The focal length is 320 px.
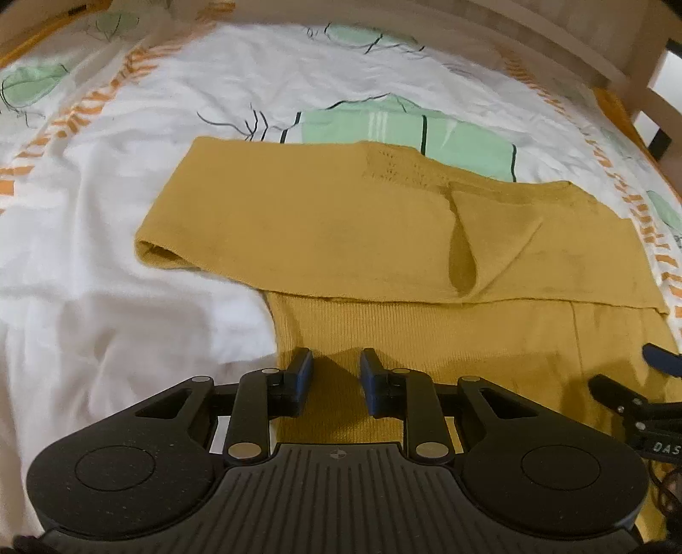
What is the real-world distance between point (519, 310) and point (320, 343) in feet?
0.42

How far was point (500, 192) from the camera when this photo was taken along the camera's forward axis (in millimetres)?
251

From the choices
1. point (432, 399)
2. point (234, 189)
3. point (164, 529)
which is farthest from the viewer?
point (234, 189)

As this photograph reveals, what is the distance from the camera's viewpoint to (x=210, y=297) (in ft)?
0.50

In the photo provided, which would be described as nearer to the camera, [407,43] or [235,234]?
[235,234]

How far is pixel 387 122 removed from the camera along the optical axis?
11.00 inches

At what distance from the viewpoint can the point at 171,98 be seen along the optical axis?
28.2 centimetres

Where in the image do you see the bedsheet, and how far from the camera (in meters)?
(106,298), 0.140 meters

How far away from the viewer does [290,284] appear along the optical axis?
0.16m

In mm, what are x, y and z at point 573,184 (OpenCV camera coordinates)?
(278, -118, 283)

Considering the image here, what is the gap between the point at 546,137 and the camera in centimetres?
37.3

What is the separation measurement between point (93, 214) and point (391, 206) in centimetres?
21.3

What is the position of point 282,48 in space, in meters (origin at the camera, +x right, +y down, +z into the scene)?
(-0.091, -0.394, 0.418)

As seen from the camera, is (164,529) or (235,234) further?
(235,234)

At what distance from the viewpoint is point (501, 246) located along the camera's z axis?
0.672 ft

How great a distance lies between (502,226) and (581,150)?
0.37 m

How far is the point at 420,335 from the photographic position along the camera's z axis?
0.525 ft

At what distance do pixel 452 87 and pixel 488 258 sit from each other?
0.36 meters
